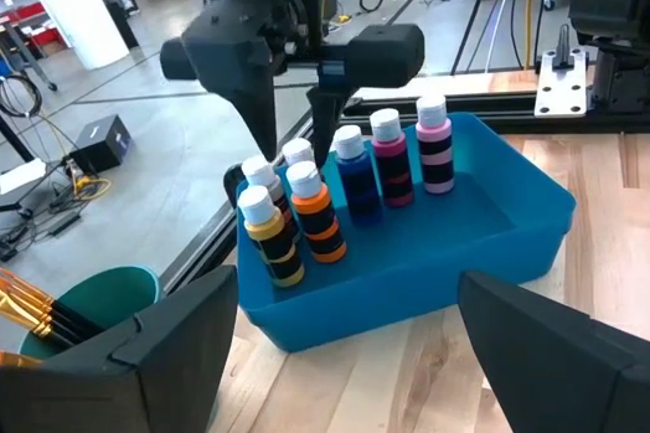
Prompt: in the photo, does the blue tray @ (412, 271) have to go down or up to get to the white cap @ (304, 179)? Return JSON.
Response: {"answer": "up"}

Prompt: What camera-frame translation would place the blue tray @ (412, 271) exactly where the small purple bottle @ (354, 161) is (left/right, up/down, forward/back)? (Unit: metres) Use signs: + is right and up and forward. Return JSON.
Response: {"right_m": -0.030, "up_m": 0.089, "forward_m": 0.098}

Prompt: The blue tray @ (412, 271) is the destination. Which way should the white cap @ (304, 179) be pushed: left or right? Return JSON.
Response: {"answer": "right"}

